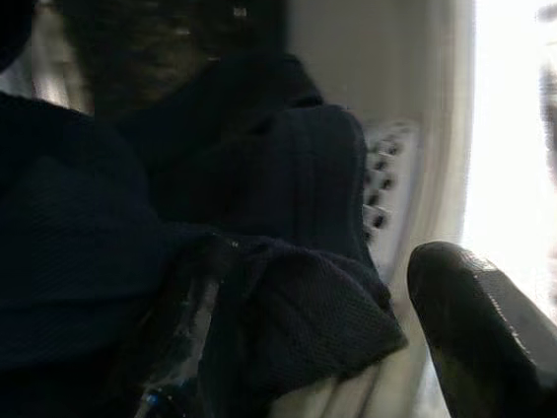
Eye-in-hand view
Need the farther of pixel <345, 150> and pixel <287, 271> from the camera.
Pixel <345, 150>.
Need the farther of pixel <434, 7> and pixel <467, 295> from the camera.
Pixel <434, 7>.
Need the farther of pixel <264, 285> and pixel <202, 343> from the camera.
Pixel <264, 285>.
